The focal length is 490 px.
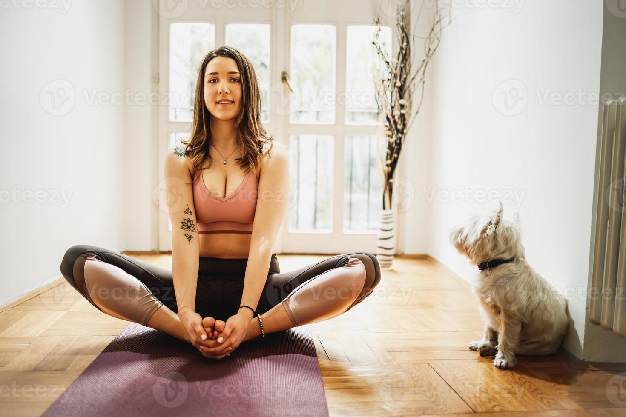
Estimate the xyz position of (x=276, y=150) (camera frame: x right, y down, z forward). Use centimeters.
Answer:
(-13, -22, 183)

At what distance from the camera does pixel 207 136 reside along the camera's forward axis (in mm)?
1847

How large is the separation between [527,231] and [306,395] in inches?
50.7

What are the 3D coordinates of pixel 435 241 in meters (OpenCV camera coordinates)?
(0.90, 0.25, 3.63)

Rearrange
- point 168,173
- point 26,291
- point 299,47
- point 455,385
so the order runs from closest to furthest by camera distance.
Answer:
point 455,385 < point 168,173 < point 26,291 < point 299,47

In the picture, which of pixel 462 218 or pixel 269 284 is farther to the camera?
pixel 462 218

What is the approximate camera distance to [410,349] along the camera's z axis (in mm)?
1820

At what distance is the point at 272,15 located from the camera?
370 centimetres

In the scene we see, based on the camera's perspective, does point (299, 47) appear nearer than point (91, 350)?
No

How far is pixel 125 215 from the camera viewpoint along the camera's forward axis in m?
3.74

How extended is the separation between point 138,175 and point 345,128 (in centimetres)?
161

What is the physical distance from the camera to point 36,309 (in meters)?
2.22

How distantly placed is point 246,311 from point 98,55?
2.33m

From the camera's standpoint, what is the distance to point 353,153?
3.84m

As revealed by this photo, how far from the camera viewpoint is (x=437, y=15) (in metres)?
3.57

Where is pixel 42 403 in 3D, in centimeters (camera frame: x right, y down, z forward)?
(-71, 51, 130)

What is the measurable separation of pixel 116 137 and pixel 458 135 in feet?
7.70

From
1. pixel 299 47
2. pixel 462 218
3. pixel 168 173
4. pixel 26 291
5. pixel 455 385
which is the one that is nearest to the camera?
pixel 455 385

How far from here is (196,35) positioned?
3.72 metres

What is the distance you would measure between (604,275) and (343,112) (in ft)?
8.40

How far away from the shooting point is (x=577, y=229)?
172 cm

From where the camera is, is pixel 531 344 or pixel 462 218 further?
pixel 462 218

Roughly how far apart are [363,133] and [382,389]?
260cm
